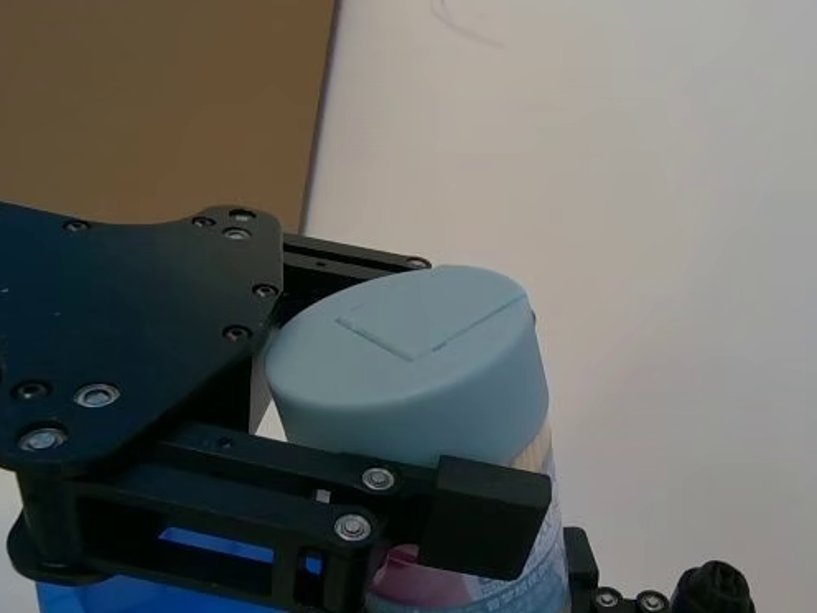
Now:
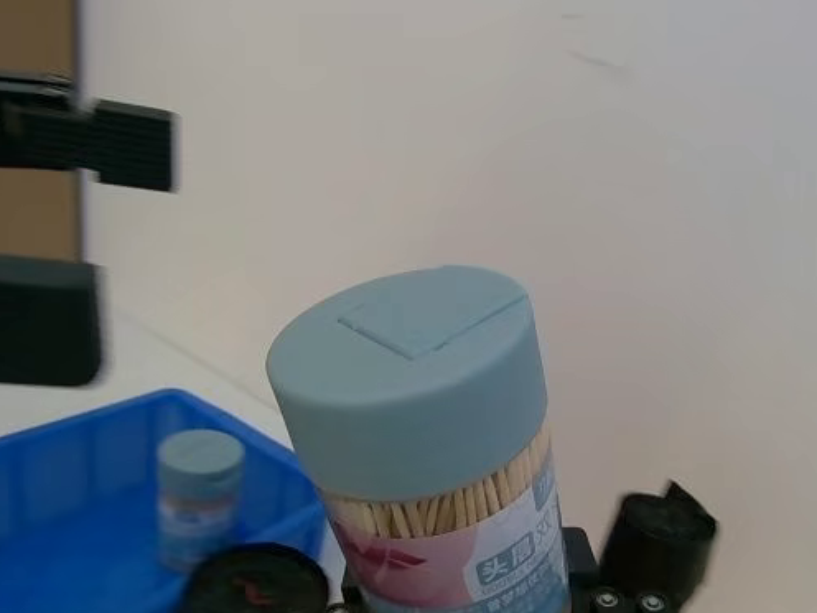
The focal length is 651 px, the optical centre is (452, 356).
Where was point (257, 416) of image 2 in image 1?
hidden
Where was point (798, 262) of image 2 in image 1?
out of view
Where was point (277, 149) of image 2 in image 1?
[493, 230]
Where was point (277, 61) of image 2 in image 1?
[505, 149]
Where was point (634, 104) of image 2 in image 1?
out of view
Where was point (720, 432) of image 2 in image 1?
out of view
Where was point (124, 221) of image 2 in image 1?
hidden
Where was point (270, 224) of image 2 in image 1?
hidden
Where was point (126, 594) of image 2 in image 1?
out of view
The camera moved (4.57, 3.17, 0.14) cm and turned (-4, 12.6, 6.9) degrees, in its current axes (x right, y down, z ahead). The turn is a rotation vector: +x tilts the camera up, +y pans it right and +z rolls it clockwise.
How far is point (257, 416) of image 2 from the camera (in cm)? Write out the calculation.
Same point in image 1: hidden, so can't triangulate
Estimated depth ≈ 61.4 cm
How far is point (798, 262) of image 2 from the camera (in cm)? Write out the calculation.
Same point in image 1: out of view, so can't triangulate
Estimated depth ≈ 35.3 cm
